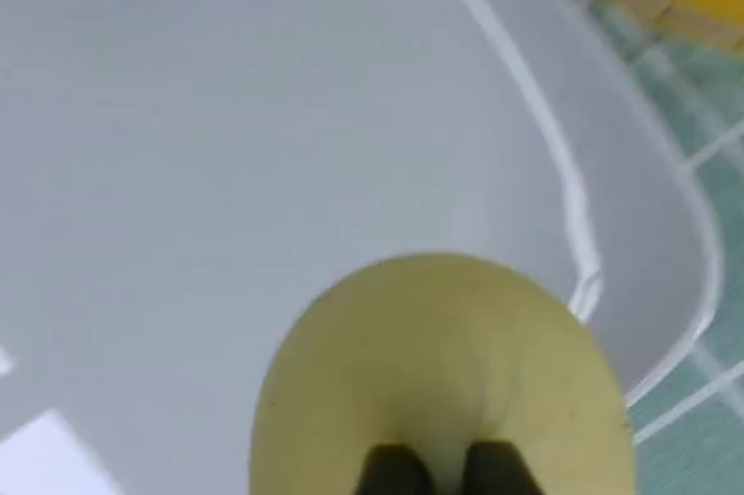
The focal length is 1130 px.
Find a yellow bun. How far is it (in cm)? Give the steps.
Position in the image: (439, 358)
Edge pixels: (251, 446), (622, 403)
Size in pixels = sqrt((622 - 251)^2 + (446 - 403)^2) = 373 px
True size: about 4.1 cm
Depth = focal length * true size / size in pixels = 1130 * 4.1 / 373 = 12.4 cm
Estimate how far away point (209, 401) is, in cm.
29.1
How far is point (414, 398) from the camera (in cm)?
11.8
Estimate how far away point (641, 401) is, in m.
0.278
